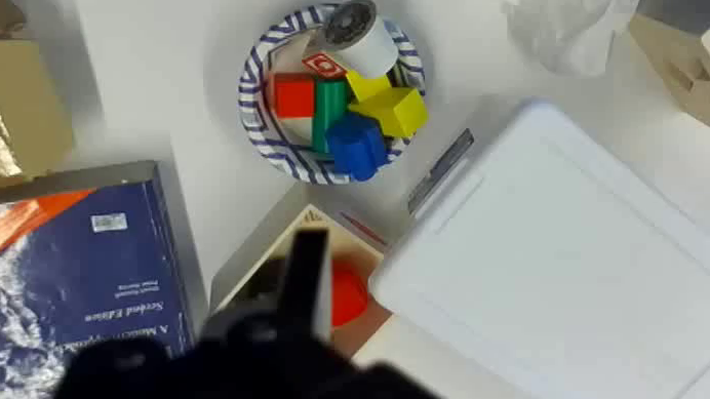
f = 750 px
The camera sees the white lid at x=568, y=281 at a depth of 24.4in.
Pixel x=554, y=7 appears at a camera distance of 24.1in.
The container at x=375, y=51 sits 22.3in from the camera.
